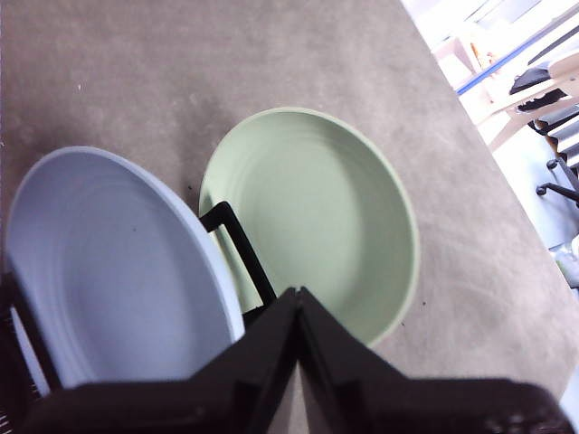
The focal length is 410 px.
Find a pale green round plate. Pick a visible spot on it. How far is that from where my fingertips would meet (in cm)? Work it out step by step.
Where the fingertips would meet: pixel (299, 316), depth ≈ 12.3 cm
Pale green round plate: pixel (320, 203), depth ≈ 32.5 cm
Forward = object depth − fingertip depth = 32.5 − 12.3 = 20.2 cm
Right of the fingertips ≈ 1.8 cm
Down from the fingertips ≈ -4.1 cm
Straight-line distance = √(forward² + right² + down²) = √(20.2² + 1.8² + (-4.1)²) = 20.7 cm
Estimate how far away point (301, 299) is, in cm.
11.8
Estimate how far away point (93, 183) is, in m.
0.239
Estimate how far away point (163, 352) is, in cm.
23.9
